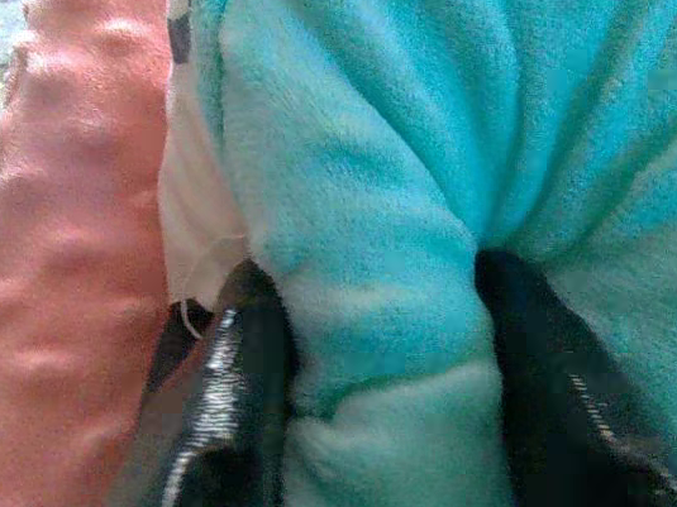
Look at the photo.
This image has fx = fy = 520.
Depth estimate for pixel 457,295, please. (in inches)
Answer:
Approx. 3 in.
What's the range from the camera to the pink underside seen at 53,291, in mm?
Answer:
Approx. 114 mm.
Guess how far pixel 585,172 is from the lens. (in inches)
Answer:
Approx. 3 in.
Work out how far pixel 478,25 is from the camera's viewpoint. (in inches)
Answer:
Approx. 3 in.
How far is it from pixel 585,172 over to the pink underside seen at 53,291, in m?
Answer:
Approx. 0.11 m.
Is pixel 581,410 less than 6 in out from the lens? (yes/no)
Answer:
Yes.
